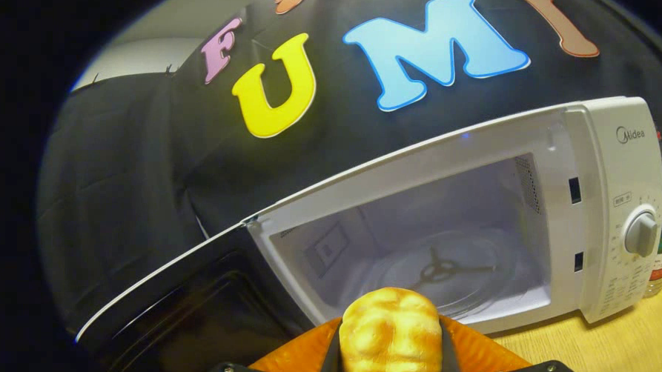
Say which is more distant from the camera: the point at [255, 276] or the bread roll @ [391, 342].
the point at [255, 276]
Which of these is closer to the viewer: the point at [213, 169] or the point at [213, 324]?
the point at [213, 324]
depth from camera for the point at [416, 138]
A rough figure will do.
about 0.48m
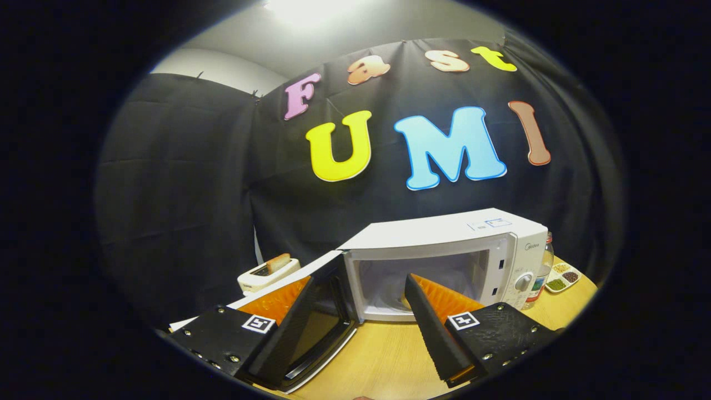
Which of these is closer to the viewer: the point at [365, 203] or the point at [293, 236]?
the point at [365, 203]
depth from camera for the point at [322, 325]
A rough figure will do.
about 0.24m
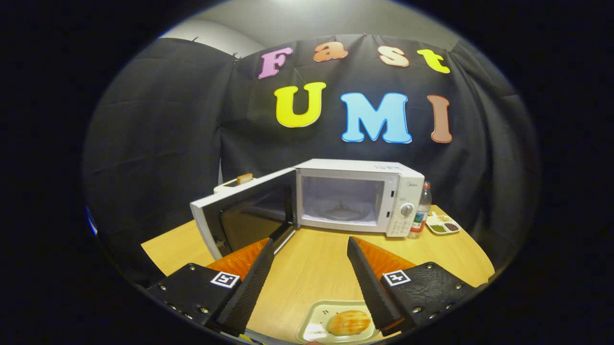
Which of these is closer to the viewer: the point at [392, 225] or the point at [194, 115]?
the point at [392, 225]
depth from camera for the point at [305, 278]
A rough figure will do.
about 0.30m
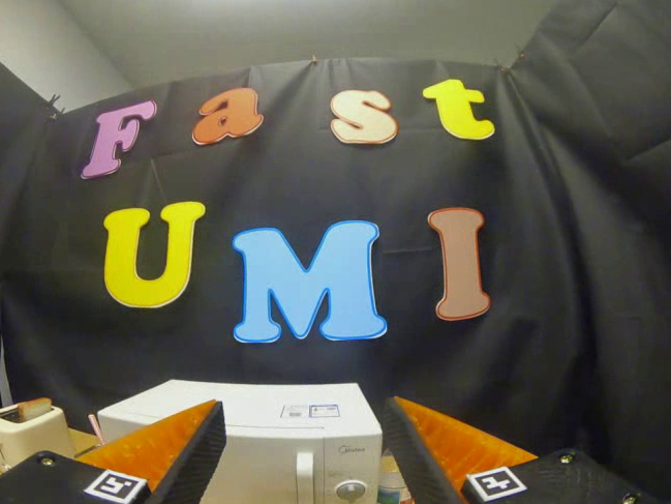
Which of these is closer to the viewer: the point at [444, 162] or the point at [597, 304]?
the point at [597, 304]
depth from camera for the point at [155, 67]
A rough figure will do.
about 1.98m
